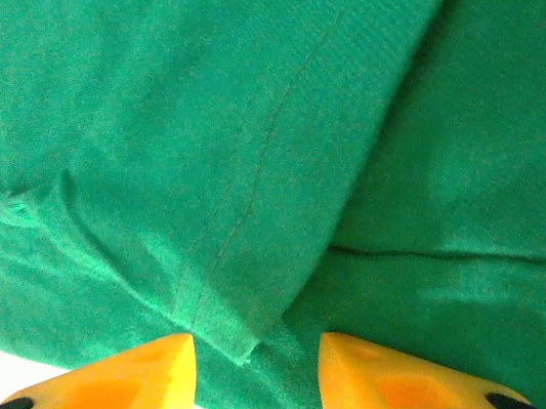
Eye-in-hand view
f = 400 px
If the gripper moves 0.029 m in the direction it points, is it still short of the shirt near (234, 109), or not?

nope

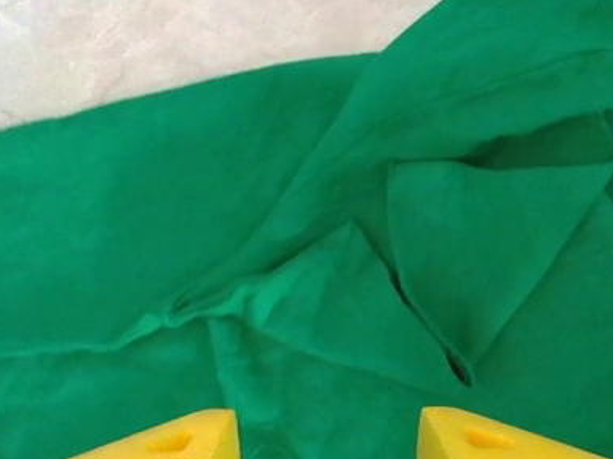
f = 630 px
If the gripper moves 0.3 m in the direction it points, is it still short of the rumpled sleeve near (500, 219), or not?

nope

